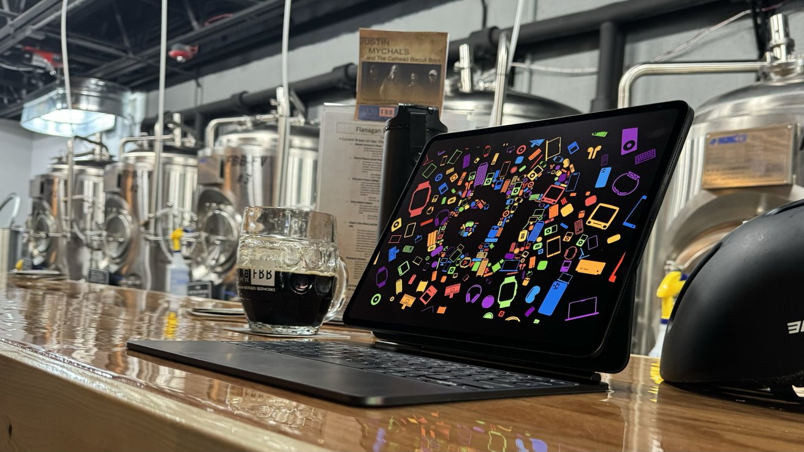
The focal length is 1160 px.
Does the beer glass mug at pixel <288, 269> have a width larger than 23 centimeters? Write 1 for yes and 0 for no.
0
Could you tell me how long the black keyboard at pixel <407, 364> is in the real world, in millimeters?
Best guess, 260 millimeters.
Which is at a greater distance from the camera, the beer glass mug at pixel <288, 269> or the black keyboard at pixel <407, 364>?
The more distant is the beer glass mug.
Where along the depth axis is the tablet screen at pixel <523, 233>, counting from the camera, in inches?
37.3 inches from the camera.
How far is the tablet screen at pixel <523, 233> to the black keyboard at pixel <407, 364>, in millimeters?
Close to 156 millimeters.
